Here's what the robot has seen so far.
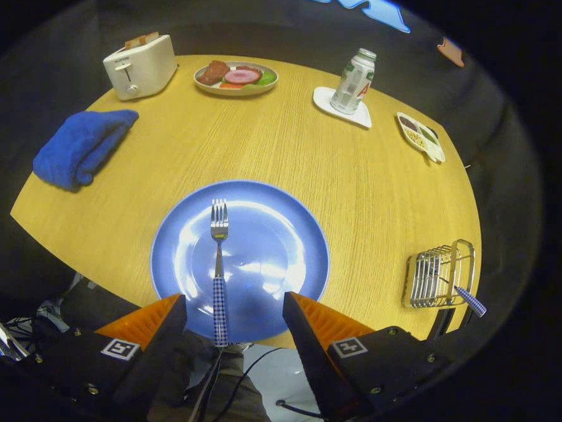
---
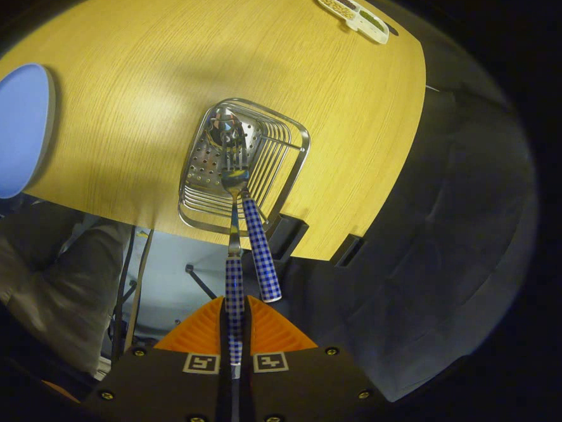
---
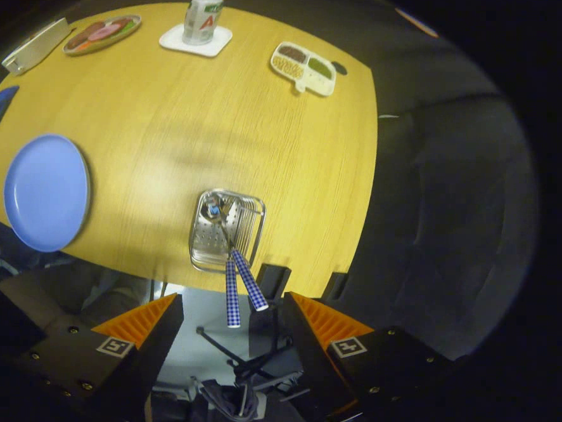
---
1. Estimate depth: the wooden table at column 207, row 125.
28.4 centimeters.
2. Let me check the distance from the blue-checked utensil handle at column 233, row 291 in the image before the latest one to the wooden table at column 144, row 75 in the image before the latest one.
25.6 centimeters.
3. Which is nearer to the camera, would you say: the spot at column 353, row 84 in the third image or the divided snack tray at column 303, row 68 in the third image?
The divided snack tray at column 303, row 68 in the third image.
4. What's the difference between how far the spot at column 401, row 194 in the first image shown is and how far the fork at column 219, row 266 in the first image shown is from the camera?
12.4 centimeters.
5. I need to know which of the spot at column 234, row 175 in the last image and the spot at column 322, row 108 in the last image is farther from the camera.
The spot at column 322, row 108 in the last image.
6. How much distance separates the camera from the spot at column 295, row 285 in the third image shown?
37.6 centimeters.
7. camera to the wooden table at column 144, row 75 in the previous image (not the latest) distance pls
13.4 centimeters.
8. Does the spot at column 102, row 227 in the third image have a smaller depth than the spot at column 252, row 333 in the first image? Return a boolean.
False
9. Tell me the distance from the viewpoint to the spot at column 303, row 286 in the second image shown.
63.2 centimeters.
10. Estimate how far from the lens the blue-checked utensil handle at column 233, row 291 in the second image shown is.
11.9 centimeters.
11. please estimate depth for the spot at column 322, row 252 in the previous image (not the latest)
37.0 centimeters.
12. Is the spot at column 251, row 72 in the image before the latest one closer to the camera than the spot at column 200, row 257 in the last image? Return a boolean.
True
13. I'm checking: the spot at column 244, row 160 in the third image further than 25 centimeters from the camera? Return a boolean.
True
